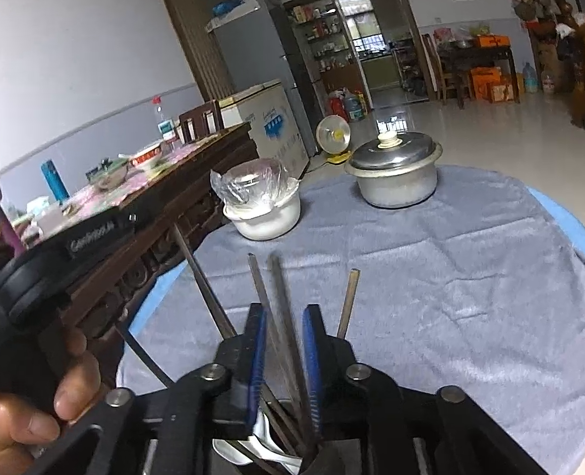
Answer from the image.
Guess how far the grey fridge at 255,47 is from the lens.
[a] 548 cm
[b] 263 cm
[c] 2376 cm
[d] 1141 cm
Answer: [b]
Guess how far the small fan at 334,135 is from the lens.
[a] 428 cm
[b] 267 cm
Answer: [b]
Guess how far the grey cloth at 452,279 is from the lens.
[a] 156 cm
[b] 41 cm
[c] 79 cm
Answer: [b]
Guess how far the spot at pixel 367,159 is from the lens.
[a] 61 cm
[b] 29 cm
Answer: [a]
Guess how far the white spoon at 271,446 is from the lens.
[a] 22 cm
[b] 34 cm
Answer: [a]
Guess how far the spot at pixel 343,430 is from the lens.
[a] 33 cm
[b] 19 cm
[c] 11 cm
[d] 6 cm
Answer: [d]
how much farther is the spot at pixel 310,179 compared to the spot at pixel 20,273
[a] 1087 cm
[b] 242 cm
[c] 513 cm
[d] 2302 cm
Answer: [b]
